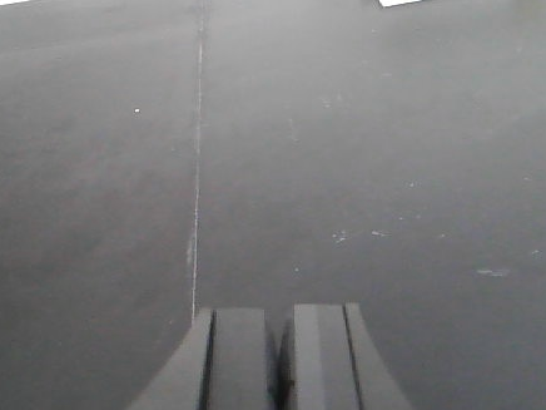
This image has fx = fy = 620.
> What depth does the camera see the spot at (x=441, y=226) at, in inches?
13.0 in
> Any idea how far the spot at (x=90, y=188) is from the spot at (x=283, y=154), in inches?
5.1 in
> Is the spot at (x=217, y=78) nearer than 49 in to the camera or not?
yep
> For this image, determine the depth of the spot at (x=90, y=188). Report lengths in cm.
40.5 cm
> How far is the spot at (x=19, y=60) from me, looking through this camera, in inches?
23.9 in
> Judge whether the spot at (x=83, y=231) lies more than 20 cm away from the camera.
yep
